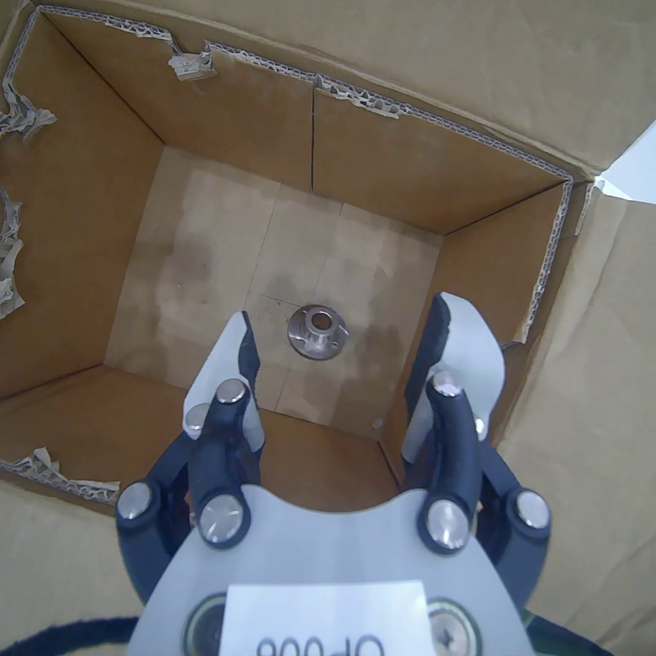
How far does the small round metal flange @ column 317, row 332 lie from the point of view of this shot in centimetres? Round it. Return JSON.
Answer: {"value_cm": 30}
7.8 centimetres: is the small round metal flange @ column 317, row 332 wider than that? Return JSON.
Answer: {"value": false}
